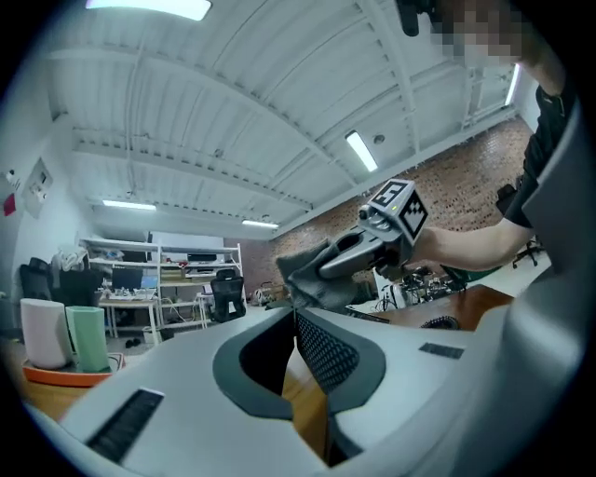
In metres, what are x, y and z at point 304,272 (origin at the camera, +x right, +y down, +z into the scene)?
(0.009, 0.046, 0.184)

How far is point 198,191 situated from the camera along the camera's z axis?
255.4 cm

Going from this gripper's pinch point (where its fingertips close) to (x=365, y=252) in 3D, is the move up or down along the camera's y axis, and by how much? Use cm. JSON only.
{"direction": "up", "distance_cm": 3.5}

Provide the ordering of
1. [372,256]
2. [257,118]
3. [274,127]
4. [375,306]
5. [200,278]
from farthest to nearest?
[200,278], [375,306], [274,127], [257,118], [372,256]

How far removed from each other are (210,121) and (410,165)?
3839 millimetres

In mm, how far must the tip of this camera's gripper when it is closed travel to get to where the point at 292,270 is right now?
77

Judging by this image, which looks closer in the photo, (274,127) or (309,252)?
(309,252)

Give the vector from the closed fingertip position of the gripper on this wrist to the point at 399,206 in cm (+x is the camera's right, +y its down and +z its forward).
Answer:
(11.2, -9.1, 3.2)

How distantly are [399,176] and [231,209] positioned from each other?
4.277 m

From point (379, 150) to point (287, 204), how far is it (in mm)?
2643

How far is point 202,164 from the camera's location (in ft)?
6.442

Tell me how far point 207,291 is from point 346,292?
3084 millimetres

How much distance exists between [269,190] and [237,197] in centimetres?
77.9

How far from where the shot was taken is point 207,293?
2.403 meters

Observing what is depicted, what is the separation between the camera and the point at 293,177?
2.903 metres

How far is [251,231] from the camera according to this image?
4639 millimetres

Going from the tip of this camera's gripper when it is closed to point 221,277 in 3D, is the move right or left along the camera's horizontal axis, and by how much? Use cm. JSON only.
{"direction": "left", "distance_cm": 105.3}

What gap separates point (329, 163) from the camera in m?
2.412

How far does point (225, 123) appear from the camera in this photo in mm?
1432

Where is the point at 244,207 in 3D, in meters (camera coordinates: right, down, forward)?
(-1.413, -0.830, 3.602)

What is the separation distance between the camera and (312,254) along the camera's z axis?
18.5 cm

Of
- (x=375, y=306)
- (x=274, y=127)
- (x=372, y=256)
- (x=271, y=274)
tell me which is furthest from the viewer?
(x=271, y=274)

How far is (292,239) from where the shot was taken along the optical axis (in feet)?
15.024

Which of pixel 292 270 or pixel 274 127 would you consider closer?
pixel 292 270

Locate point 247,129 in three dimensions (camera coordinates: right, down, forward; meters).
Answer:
(-0.693, -1.523, 1.610)

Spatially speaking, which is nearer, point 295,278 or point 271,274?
point 295,278

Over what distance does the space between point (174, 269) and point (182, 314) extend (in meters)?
1.780
